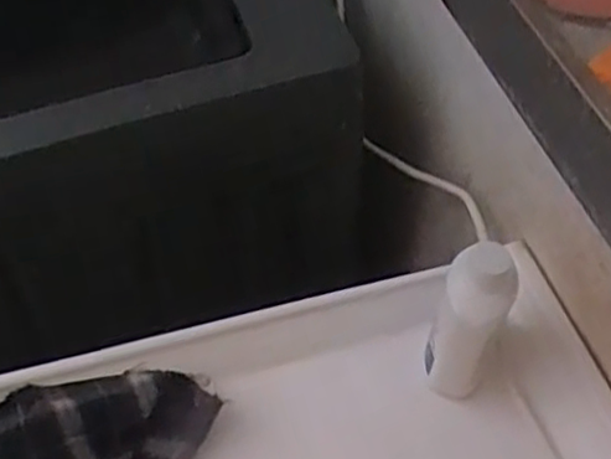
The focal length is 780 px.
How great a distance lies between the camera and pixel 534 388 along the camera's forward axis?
576mm

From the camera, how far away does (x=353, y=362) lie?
60.7 centimetres

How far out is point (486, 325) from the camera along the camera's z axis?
52.5 centimetres

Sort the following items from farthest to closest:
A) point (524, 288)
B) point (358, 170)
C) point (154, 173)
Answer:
point (358, 170)
point (154, 173)
point (524, 288)

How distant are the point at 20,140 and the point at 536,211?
0.419m

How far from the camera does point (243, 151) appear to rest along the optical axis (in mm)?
752

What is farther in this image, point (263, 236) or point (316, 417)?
point (263, 236)

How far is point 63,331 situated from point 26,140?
219mm

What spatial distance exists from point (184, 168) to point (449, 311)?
0.316m

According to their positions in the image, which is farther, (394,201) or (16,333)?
(394,201)

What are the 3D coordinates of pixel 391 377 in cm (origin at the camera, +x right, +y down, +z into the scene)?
(6.6, 11.3, 60.1)

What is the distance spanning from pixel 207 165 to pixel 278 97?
0.326 feet

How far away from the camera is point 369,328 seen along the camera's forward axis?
619 mm

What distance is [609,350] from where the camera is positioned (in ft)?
1.805

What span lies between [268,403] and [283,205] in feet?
0.942

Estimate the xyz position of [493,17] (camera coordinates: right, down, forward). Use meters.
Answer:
(0.091, -0.101, 0.368)

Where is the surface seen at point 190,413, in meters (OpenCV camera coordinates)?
(-0.080, 0.128, 0.558)

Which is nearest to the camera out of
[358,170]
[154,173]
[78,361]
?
[78,361]

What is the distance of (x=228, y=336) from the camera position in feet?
1.969

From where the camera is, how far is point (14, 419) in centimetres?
53.8

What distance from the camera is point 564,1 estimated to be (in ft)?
1.119

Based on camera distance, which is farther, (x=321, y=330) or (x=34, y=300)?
(x=34, y=300)

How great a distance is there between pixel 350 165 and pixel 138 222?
223 millimetres
